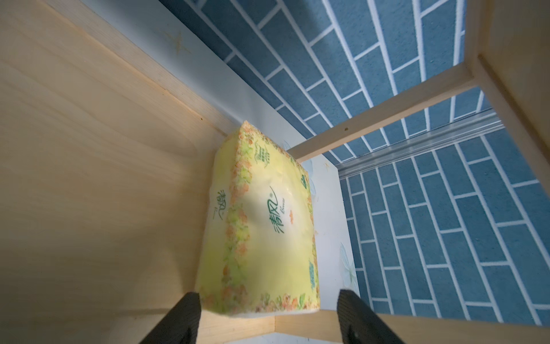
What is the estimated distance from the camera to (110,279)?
0.10 meters

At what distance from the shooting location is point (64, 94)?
0.11 m

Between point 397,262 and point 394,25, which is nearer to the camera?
point 394,25

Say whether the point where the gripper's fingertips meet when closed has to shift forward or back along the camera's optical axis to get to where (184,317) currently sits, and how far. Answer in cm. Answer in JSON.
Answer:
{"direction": "back", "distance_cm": 2.1}

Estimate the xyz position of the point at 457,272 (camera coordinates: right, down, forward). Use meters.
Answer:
(0.383, 0.166, 0.388)

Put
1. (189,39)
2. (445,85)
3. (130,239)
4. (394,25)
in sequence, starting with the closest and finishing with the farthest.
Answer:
(130,239), (445,85), (189,39), (394,25)

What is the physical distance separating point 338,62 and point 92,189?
1.074 feet

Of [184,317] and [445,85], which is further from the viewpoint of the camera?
[445,85]

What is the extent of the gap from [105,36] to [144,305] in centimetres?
17.6

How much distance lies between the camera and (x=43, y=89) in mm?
103

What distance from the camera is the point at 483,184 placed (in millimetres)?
399

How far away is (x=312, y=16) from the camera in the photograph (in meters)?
0.23

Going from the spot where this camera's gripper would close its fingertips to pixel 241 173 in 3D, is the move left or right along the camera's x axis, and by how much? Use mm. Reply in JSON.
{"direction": "left", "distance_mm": 18}

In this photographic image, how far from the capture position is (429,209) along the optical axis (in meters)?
0.44

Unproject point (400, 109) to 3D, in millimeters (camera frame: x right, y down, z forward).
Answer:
(121, -64, 177)

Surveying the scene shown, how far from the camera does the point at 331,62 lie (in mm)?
293

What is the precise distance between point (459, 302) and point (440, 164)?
0.27 metres

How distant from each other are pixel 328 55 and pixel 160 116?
25.0 cm

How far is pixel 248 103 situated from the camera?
0.27 meters

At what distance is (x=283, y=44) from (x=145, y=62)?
18.0cm

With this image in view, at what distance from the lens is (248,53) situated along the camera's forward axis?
27.0cm

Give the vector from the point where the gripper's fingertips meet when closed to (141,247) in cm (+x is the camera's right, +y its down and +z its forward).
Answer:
(-7.6, -1.5, 2.0)

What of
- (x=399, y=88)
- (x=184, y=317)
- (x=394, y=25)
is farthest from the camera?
(x=399, y=88)

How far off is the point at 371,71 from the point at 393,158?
0.26 meters

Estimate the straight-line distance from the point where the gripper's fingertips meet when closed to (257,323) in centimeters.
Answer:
10.6

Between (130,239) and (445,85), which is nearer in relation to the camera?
(130,239)

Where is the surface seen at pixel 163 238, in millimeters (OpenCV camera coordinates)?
(-69, 33, 127)
